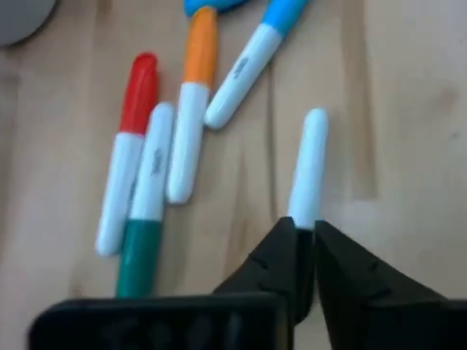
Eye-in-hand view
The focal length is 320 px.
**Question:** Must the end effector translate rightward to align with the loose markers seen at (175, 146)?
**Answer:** No.

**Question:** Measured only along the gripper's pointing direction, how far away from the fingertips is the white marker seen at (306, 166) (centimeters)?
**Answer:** 1.6 cm.

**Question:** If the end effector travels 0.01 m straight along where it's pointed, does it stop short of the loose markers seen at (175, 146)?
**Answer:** Yes.

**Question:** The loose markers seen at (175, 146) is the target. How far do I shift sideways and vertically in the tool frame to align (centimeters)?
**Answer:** Left: 5.1 cm, up: 2.4 cm.

